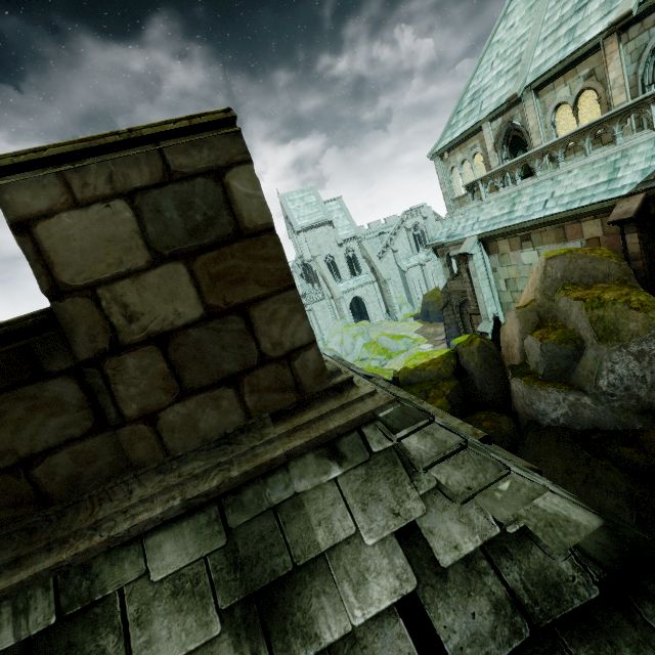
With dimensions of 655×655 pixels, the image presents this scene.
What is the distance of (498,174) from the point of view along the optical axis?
15.3 meters

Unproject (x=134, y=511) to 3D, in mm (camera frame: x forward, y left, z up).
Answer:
(1894, 1115, -1062)

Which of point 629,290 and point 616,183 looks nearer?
point 629,290

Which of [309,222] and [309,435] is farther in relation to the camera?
[309,222]

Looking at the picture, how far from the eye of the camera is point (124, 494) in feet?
6.43

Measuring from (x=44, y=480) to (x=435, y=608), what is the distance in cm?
226

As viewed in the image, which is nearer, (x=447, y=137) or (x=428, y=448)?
(x=428, y=448)

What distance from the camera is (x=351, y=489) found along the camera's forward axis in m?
1.98

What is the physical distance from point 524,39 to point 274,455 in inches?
896

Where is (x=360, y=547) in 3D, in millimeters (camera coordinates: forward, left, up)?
(1846, -187, -1237)

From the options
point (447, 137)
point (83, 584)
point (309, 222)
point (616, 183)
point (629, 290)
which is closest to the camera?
point (83, 584)

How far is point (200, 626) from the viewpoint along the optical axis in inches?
64.9

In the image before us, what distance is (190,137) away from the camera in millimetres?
1935

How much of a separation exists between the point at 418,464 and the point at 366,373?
519 centimetres

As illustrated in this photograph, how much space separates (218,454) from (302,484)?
569mm

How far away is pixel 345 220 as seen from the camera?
1836 inches

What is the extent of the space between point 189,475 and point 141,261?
131 cm

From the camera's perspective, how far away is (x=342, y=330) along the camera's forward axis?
40.8m

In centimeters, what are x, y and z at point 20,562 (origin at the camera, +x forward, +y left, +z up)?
(176, 165, -126)

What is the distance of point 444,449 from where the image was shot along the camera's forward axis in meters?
2.06

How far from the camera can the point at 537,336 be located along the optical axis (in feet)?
34.7

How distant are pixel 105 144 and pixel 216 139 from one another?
23.4 inches

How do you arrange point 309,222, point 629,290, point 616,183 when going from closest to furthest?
point 629,290, point 616,183, point 309,222
